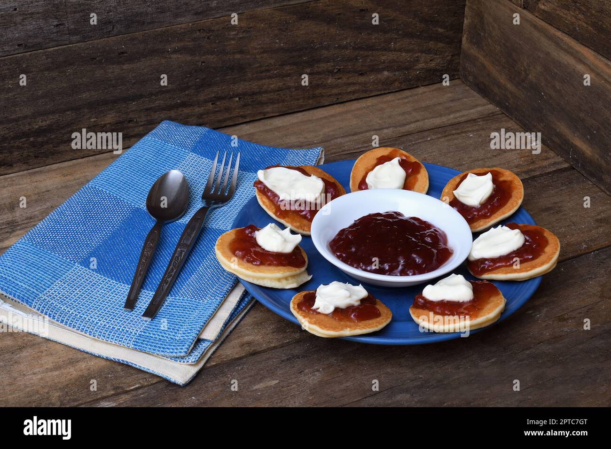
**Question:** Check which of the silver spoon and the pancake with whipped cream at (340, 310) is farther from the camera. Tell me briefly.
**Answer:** The silver spoon, it's more distant.

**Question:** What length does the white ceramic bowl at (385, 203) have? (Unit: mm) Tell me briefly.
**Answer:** I'd put the white ceramic bowl at (385, 203) at 137 mm.

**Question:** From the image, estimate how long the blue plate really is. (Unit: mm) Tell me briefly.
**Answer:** I'd put the blue plate at 244 mm.

